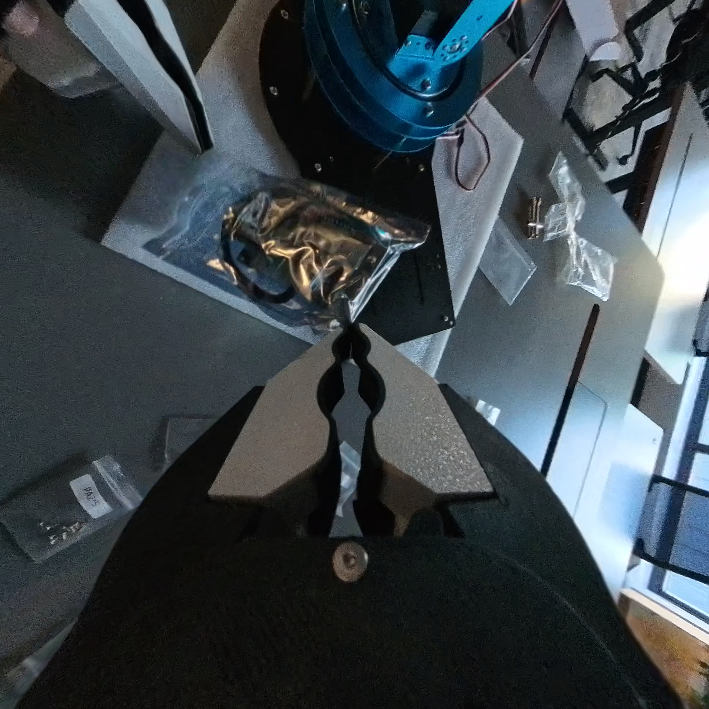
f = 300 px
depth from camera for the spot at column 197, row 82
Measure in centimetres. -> 20cm
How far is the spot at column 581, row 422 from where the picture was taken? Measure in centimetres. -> 43cm
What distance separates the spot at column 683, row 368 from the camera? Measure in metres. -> 1.54m
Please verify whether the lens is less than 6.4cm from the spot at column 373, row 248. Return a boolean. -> false
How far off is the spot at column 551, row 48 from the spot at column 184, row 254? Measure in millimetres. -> 1308mm
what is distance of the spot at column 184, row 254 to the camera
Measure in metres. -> 0.20m
